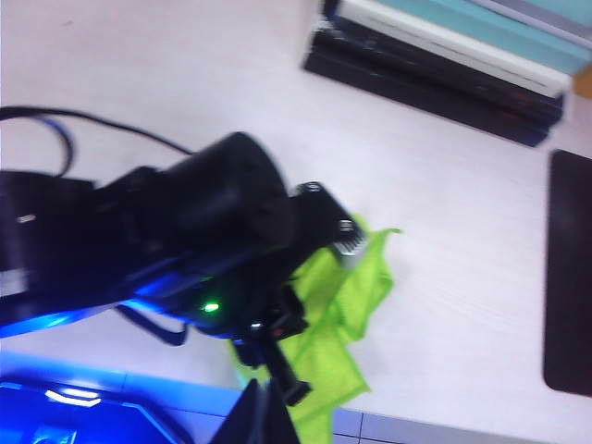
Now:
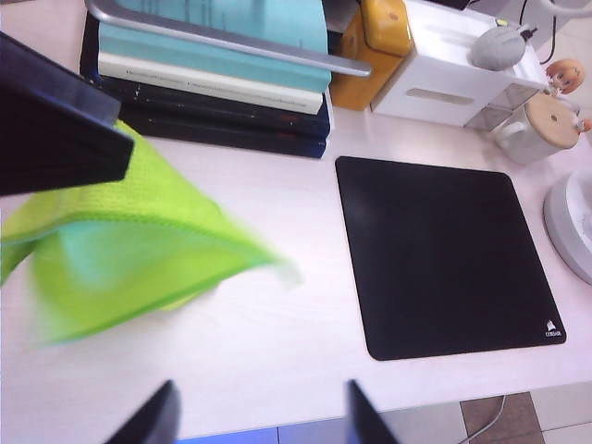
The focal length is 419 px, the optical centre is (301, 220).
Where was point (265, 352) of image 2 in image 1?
[439, 347]
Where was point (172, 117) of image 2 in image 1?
[395, 74]
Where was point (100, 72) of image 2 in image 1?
[340, 13]
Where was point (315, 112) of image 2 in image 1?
[552, 95]
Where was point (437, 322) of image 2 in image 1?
out of view
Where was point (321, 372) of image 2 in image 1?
[491, 383]
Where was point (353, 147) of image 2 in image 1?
[574, 142]
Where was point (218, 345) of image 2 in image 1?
[395, 326]
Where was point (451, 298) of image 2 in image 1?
out of view
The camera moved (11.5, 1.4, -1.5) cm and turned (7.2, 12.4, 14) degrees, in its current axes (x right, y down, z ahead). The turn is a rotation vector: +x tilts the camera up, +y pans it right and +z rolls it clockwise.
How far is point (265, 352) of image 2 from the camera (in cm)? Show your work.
Same point in image 1: (439, 347)
Lens distortion: small
Corrected for the turn = (439, 347) rotated by (-7.2, -12.4, -14) degrees = (380, 371)
Parallax in x = 380 − 265 = 115 px
Pixels from centre = 380 − 301 = 79 px
Depth = (focal length × move right − pixels from centre × move ahead) ÷ parallax = (419 × 11.5 − 79 × (-1.5)) ÷ 115 = (4818.5 − (-118.5)) ÷ 115 = 4937 ÷ 115 = 42.9 cm
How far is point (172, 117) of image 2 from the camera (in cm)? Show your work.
Same point in image 1: (395, 74)
Lens distortion: small
Corrected for the turn = (395, 74) rotated by (-7.2, -12.4, -14) degrees = (272, 126)
Parallax in x = 272 − 172 = 100 px
Pixels from centre = 272 − 301 = -29 px
Depth = (focal length × move right − pixels from centre × move ahead) ÷ parallax = (419 × 11.5 − (-29) × (-1.5)) ÷ 100 = (4818.5 − 43.5) ÷ 100 = 4775 ÷ 100 = 47.8 cm
